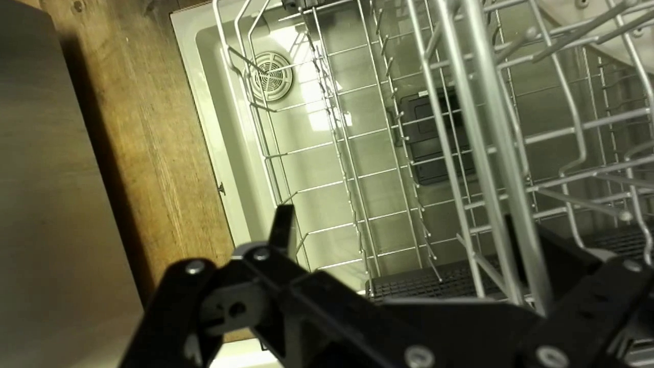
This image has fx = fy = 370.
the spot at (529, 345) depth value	7 cm.
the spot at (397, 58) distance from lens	59 cm.
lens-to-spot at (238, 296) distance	11 cm.
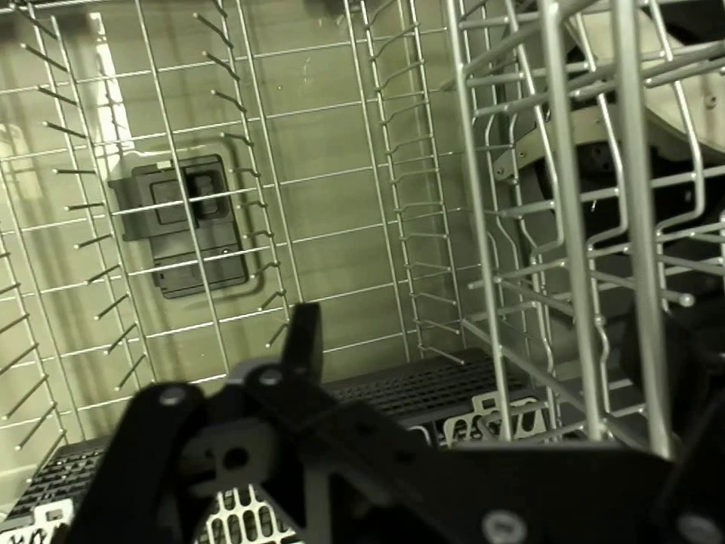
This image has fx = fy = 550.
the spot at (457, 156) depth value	64 cm.
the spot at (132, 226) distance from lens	60 cm.
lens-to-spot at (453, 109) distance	63 cm.
